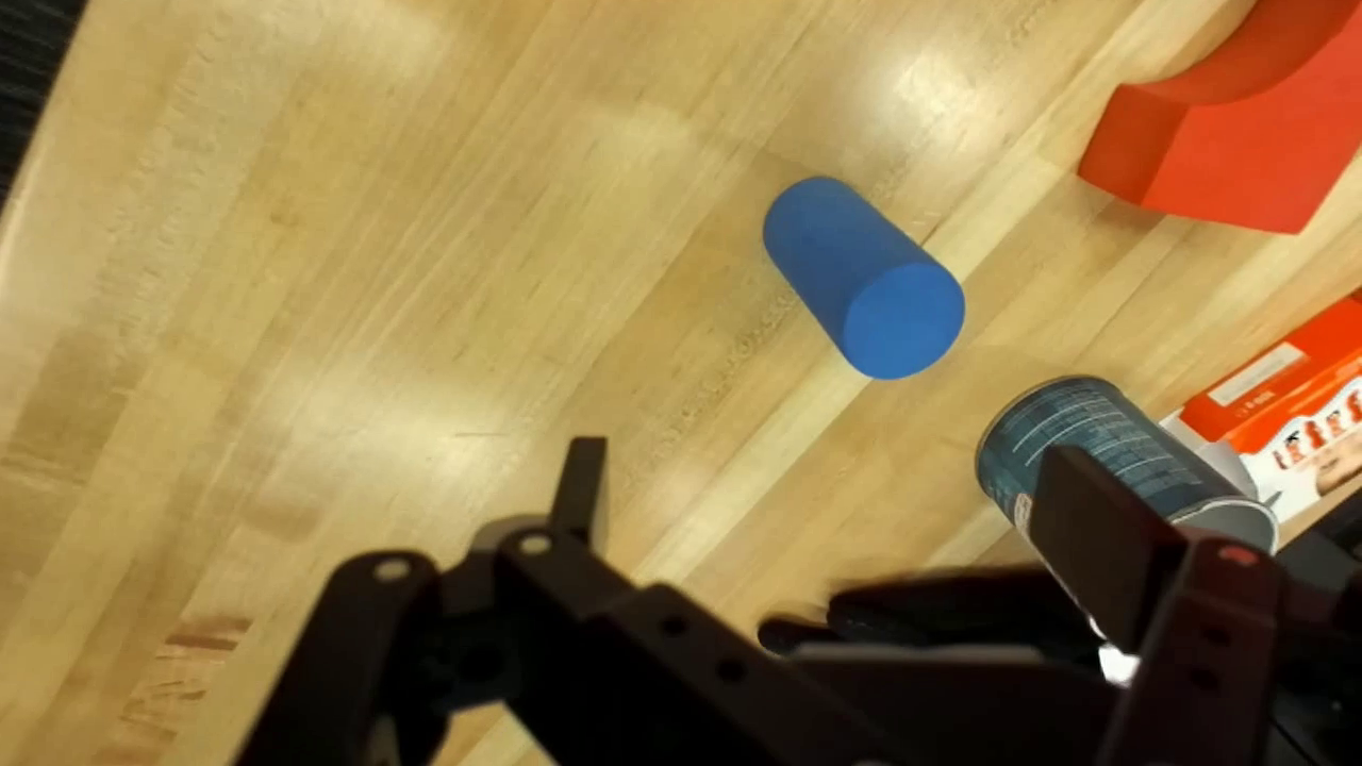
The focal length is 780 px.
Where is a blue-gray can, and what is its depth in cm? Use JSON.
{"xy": [1117, 436], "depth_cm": 30.9}
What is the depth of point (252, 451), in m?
0.294
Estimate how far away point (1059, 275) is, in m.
0.314
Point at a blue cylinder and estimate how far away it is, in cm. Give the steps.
Pixel: (866, 282)
Edges: (817, 319), (903, 233)
Apparent size = sqrt((903 - 817)^2 + (319 - 233)^2) = 122 px
True size: about 3.5 cm
Distance = focal length * true size / apparent size = 780 * 3.5 / 122 = 22.4 cm
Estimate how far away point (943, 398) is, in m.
0.339
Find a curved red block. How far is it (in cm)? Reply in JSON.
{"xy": [1245, 149], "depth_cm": 25.6}
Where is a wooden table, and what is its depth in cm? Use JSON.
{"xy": [372, 213], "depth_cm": 25.5}
